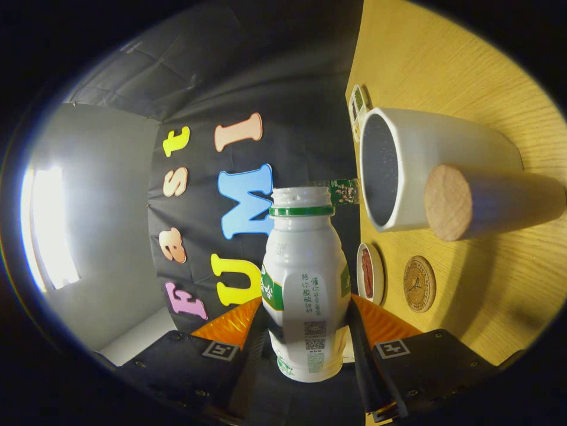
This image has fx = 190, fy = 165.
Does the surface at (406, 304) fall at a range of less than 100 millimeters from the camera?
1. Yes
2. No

2

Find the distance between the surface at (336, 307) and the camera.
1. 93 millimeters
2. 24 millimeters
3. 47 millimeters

1

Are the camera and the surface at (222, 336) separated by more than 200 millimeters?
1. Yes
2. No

2

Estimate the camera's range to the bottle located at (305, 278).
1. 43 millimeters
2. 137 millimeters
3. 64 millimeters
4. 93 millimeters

4

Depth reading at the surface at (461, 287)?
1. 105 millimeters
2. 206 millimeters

1

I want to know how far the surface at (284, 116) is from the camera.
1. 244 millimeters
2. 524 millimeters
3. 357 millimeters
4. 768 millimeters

4

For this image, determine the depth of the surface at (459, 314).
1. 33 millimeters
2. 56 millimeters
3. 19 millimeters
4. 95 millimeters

4

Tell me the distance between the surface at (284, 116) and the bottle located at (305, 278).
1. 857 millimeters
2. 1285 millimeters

1

